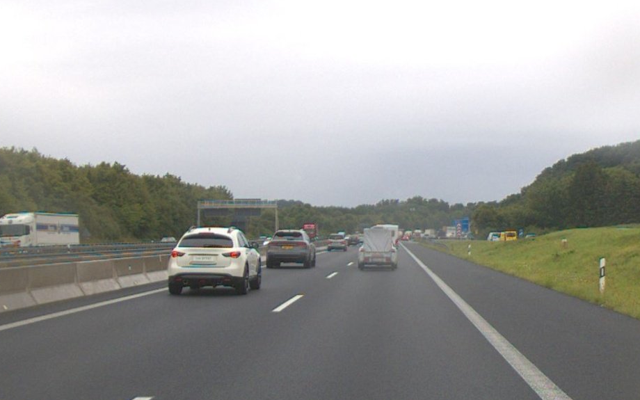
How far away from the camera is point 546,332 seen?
703 inches

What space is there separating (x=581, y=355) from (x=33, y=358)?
6856 millimetres

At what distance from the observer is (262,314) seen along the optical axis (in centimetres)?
2166

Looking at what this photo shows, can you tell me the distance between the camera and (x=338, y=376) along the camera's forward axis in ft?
40.1

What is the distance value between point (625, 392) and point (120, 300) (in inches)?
653

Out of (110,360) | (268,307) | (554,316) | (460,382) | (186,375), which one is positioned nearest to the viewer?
(460,382)

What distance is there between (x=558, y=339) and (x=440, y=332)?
2.17 metres

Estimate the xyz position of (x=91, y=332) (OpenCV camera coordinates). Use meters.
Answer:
(-3.53, 1.96, 17.72)

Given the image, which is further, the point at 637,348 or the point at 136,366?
the point at 637,348

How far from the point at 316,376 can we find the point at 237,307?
37.8 ft

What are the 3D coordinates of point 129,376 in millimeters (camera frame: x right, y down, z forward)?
(-2050, 1814, 12255)

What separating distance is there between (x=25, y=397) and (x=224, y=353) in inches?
158

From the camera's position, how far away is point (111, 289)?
28807 mm

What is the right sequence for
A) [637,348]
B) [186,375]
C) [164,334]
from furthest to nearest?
[164,334]
[637,348]
[186,375]

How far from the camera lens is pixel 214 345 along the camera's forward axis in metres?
15.6

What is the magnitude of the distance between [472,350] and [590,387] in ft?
11.7

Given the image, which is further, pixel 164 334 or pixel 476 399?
pixel 164 334

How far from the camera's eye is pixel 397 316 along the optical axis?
69.6 feet

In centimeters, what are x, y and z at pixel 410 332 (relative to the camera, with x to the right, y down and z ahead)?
(145, 203, 1796)

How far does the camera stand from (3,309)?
2079 centimetres

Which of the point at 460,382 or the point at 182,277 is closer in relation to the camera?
the point at 460,382

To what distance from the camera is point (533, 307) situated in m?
24.3

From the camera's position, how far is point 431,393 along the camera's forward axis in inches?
427
